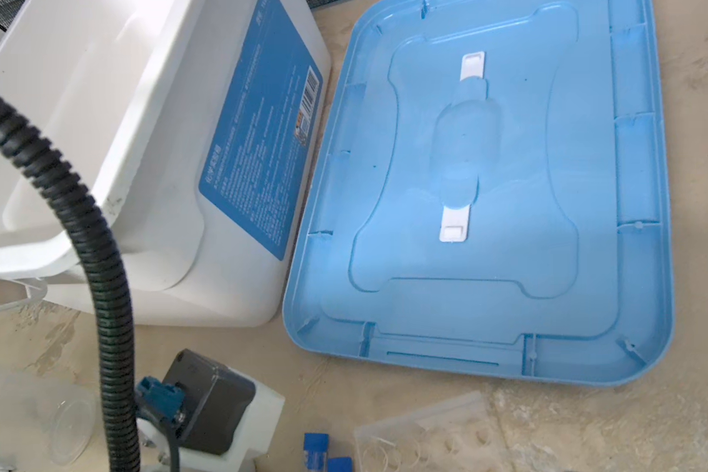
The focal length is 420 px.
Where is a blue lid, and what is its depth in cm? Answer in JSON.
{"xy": [485, 241], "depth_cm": 28.6}
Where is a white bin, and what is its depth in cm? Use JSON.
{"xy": [130, 114], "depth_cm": 20.5}
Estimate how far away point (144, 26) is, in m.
0.438
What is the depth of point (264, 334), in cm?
34.0
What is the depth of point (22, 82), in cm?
35.4
